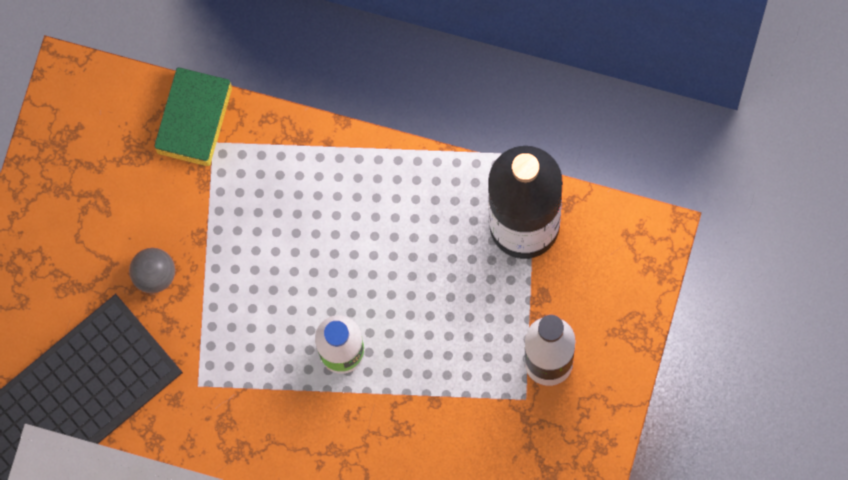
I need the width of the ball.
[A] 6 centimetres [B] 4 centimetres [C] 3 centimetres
[A] 6 centimetres
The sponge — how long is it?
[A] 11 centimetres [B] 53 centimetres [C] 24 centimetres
[A] 11 centimetres
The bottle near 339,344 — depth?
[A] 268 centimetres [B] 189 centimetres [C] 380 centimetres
[C] 380 centimetres
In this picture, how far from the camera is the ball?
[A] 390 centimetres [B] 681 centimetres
[A] 390 centimetres
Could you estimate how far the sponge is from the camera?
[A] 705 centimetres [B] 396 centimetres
[B] 396 centimetres
